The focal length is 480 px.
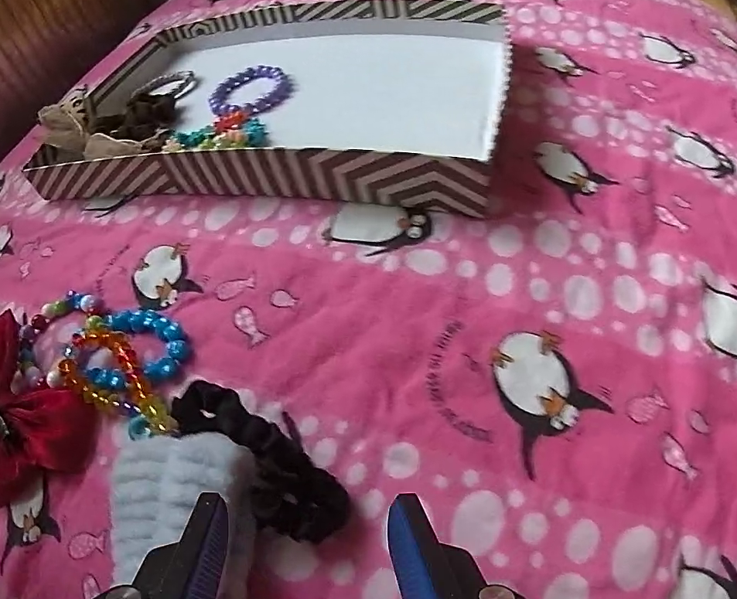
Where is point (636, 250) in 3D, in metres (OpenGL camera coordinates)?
(0.136, 0.030, -0.215)

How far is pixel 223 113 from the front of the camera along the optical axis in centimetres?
32.0

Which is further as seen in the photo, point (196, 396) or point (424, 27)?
point (424, 27)

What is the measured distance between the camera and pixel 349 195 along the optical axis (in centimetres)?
24.5

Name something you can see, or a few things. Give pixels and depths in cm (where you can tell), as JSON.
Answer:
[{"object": "long shallow striped box", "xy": [280, 178], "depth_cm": 24.3}, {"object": "pale blue fuzzy scrunchie", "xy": [171, 464], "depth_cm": 14.2}, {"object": "black ruffled scrunchie", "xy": [288, 480], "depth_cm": 13.9}, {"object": "purple bead bracelet", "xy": [250, 87]}]

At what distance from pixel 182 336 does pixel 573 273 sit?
183 mm

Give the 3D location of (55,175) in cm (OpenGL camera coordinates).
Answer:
(-21.5, 10.0, -27.9)

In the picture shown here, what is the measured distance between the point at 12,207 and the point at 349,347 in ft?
1.095

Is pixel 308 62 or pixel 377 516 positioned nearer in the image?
pixel 377 516

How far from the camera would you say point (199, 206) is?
268 mm

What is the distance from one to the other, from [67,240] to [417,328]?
0.244 m

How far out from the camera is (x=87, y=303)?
0.747 feet

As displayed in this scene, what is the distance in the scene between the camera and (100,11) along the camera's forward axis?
574 mm

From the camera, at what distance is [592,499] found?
14.9 centimetres

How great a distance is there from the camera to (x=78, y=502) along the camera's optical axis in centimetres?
16.8

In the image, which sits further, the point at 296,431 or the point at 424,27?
the point at 424,27

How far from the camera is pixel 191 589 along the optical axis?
0.071m

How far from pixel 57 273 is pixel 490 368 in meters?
0.260
